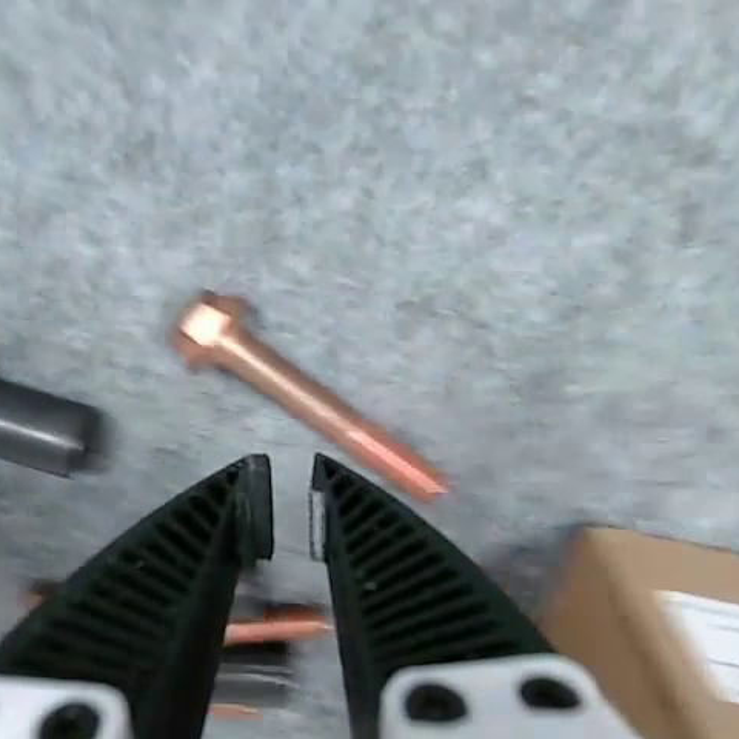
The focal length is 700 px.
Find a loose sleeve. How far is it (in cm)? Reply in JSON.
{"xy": [14, 424], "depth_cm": 15.6}
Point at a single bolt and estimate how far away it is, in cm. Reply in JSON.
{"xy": [305, 397], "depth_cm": 15.3}
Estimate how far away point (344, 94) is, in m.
0.13
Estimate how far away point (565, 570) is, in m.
0.17
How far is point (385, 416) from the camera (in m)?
0.16
